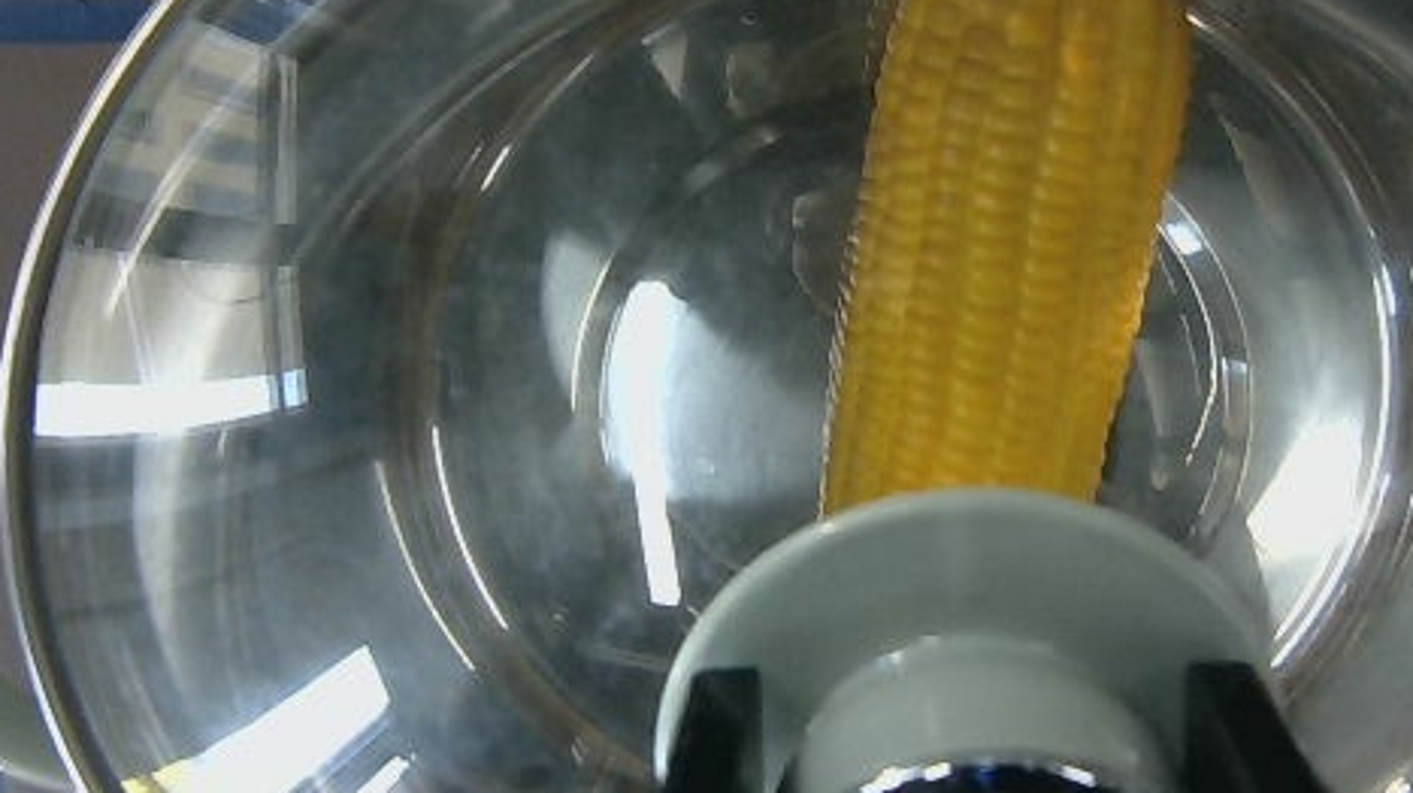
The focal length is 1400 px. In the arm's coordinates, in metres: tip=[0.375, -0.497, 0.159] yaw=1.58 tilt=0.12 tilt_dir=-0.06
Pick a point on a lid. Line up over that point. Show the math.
Lid: at (431, 286)
Spot straight below the gripper: (944, 491)
Gap right in the picture: about -0.086 m
Gap up in the picture: about 0.033 m
Picture right, in the arm's axes = (cos(yaw), sin(yaw)) = (cos(1.58), sin(1.58)) = (-0.009, 1.000)
Picture up, in the arm's axes = (-sin(yaw), cos(yaw)) = (-1.000, -0.009)
Move = gap right * picture right + gap up * picture up = -0.086 * (-0.009, 1.000) + 0.033 * (-1.000, -0.009) = (-0.032, -0.086) m
Goal = tip + move = (0.375, -0.497) + (-0.032, -0.086) = (0.343, -0.583) m
Length of the move = sqrt((-0.032)^2 + (-0.086)^2) = 0.092 m
Lined up before moving (within 0.02 m)? 0.092 >= 0.02, so no
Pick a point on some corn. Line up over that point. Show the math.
Corn: at (1030, 101)
Spot straight below the gripper: (944, 491)
Gap right in the picture: about 0.014 m
Gap up in the picture: about 0.065 m
Picture right, in the arm's axes = (cos(yaw), sin(yaw)) = (cos(1.58), sin(1.58)) = (-0.009, 1.000)
Picture up, in the arm's axes = (-sin(yaw), cos(yaw)) = (-1.000, -0.009)
Move = gap right * picture right + gap up * picture up = 0.014 * (-0.009, 1.000) + 0.065 * (-1.000, -0.009) = (-0.065, 0.013) m
Goal = tip + move = (0.375, -0.497) + (-0.065, 0.013) = (0.310, -0.484) m
Length of the move = sqrt((-0.065)^2 + 0.013^2) = 0.066 m
Lined up before moving (within 0.02 m)? 0.066 >= 0.02, so no
